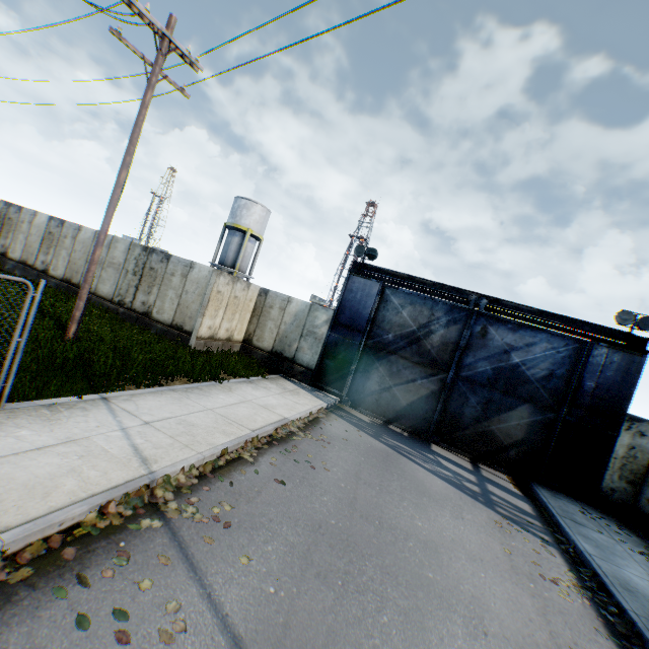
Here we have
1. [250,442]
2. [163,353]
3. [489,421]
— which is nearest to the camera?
[250,442]

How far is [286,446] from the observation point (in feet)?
26.5

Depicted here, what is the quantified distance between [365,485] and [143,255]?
43.9 ft

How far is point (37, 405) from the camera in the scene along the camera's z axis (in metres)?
5.77

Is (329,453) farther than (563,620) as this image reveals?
Yes

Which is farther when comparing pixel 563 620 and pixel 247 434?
pixel 247 434

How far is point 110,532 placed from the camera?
394 centimetres

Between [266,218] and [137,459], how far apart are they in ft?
110

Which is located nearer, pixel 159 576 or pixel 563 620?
pixel 159 576

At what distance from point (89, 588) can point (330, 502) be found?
13.0 feet

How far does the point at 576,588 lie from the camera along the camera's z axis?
20.3 feet

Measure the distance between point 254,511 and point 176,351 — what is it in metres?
7.57

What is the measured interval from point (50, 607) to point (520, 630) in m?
5.86

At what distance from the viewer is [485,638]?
14.1 feet

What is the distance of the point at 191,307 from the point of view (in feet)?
44.0

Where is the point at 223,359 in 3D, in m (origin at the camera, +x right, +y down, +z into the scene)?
(-4.32, 1.50, 13.90)

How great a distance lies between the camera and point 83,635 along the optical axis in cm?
284

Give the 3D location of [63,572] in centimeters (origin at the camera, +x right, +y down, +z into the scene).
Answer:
(-266, 252, 330)

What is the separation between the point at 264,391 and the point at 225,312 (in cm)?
472

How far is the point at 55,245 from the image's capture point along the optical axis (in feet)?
54.3

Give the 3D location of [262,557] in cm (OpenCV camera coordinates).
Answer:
(-84, 313, 437)

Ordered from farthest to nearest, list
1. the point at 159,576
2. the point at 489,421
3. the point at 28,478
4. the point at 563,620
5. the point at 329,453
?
the point at 489,421 > the point at 329,453 > the point at 563,620 > the point at 28,478 > the point at 159,576

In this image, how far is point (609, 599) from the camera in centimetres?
610
